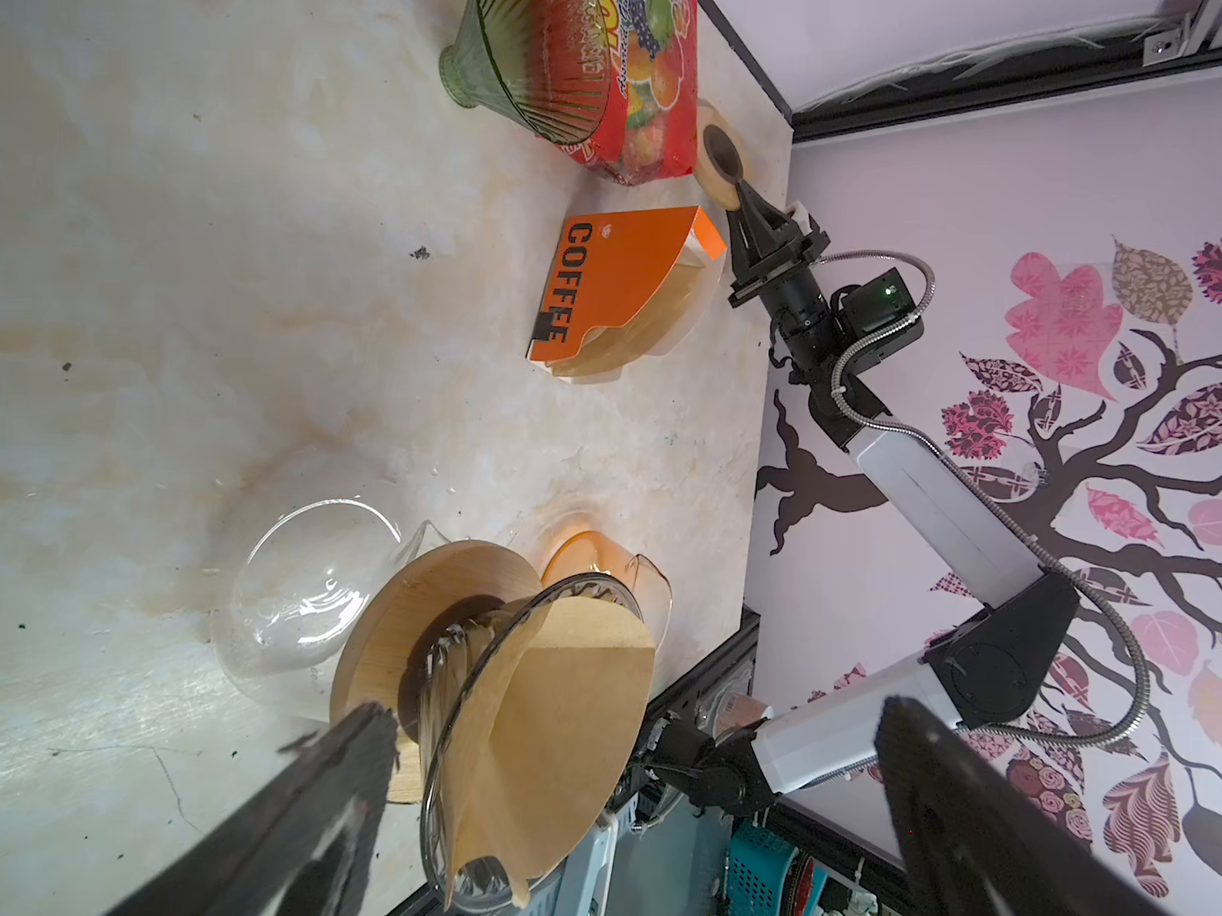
Am I right that the orange filter pack at <632, 261> is wider than 20 centimetres? Nope
Give me the depth of the brown paper coffee filter at <555, 708>. Give it in centimeters. No need to be exact. 22 centimetres
